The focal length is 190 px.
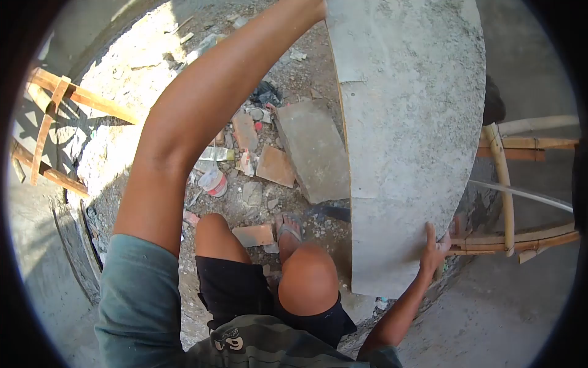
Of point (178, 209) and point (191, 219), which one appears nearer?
point (178, 209)

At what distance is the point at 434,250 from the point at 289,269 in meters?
0.315

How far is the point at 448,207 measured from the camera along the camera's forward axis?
0.943 feet

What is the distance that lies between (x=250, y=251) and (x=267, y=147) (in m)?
0.420

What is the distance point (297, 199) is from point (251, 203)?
0.182m

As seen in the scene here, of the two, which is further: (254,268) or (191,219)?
(191,219)

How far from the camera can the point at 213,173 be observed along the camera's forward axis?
0.669 meters

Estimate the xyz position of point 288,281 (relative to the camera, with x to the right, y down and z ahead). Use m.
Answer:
(-0.009, 0.165, 0.290)

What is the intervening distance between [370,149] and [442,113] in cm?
14.0

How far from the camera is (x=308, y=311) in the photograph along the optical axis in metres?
0.278

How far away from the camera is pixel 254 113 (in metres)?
0.694

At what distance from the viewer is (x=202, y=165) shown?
26.22 inches

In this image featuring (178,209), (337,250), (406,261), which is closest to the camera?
(178,209)

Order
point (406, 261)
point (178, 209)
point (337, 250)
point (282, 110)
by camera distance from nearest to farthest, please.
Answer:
point (178, 209) < point (406, 261) < point (282, 110) < point (337, 250)

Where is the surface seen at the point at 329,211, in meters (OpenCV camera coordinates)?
(0.144, 0.113, 0.766)

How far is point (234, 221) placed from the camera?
718mm

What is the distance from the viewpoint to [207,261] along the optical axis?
454 mm

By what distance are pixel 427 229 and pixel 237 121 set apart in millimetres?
685

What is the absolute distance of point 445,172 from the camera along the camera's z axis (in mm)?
253

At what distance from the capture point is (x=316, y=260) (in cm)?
28.8

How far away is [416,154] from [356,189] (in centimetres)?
14.0

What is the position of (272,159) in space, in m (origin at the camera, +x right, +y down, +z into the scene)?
(-0.081, -0.091, 0.703)
